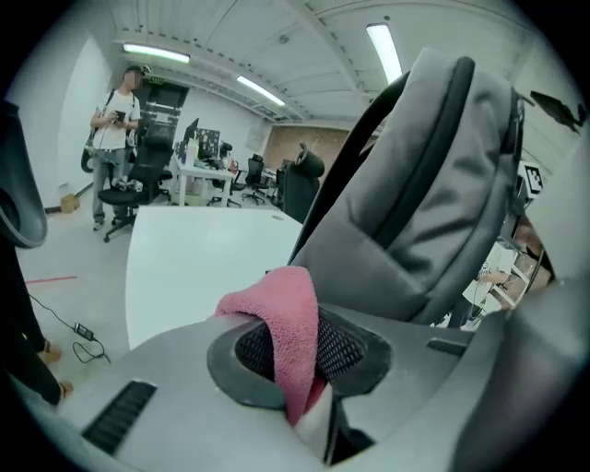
<question>Tell me the distance between the camera and the spot at (193, 138).
A: 238.8 centimetres
B: 105.6 centimetres
C: 70.2 centimetres
D: 158.8 centimetres</question>
<answer>B</answer>
<question>What's the distance from my viewpoint to the spot at (235, 244)?
A: 110.3 centimetres
B: 62.6 centimetres
C: 35.5 centimetres</question>
<answer>C</answer>
<question>Need the farther of the spot at (226, 165) and the spot at (339, 140) from the camera.
A: the spot at (339, 140)
B: the spot at (226, 165)</question>
<answer>A</answer>
<question>Which is closer to where the photo was taken from, the spot at (231, 171) or the spot at (305, 173)?
A: the spot at (231, 171)
B: the spot at (305, 173)</question>
<answer>B</answer>
<question>How far does the spot at (304, 198) lie from the point of view of this shot?
A: 98.6 centimetres
B: 49.1 centimetres</question>
<answer>A</answer>
